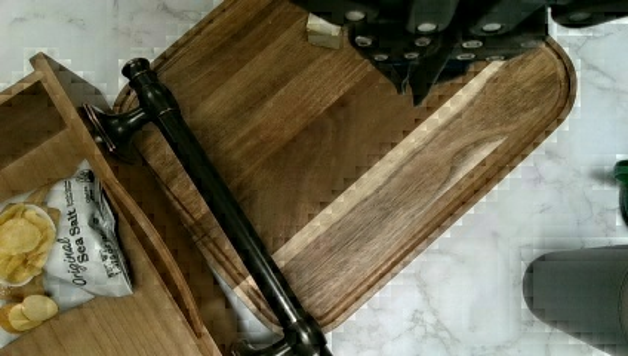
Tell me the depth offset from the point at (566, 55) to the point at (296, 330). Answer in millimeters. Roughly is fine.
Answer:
-104 millimetres.
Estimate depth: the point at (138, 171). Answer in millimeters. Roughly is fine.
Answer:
407 millimetres.
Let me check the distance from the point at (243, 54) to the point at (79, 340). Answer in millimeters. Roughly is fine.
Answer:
308 millimetres.
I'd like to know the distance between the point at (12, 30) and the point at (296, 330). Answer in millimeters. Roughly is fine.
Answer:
425 millimetres.
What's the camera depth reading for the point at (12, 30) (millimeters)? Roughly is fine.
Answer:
477 millimetres.
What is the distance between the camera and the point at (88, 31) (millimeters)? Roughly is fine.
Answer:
475 millimetres.
